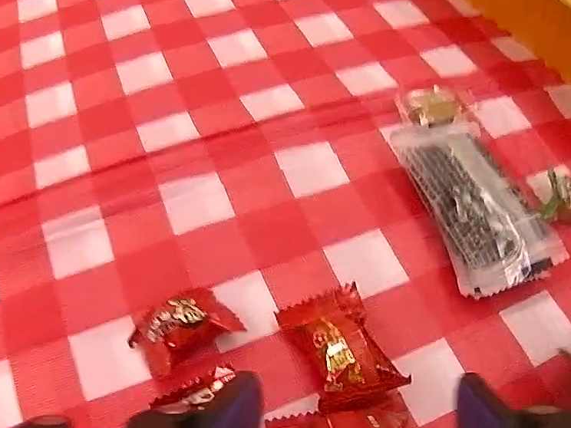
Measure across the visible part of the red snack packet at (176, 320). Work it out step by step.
Physical size ≈ 2.1 cm
Edge pixels: (165, 301), (194, 349)
Size in the image = √((194 - 165)² + (349 - 301)²) = 56 px
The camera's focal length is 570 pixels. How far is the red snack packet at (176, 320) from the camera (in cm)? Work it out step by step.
Depth = focal length × physical size / size in the image = 570 × 2.1 / 56 = 21.4 cm
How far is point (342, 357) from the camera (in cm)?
19.7
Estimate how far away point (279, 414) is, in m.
0.201
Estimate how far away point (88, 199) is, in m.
0.238
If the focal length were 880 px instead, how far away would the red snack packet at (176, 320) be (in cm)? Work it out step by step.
Depth = focal length × physical size / size in the image = 880 × 2.1 / 56 = 33.0 cm
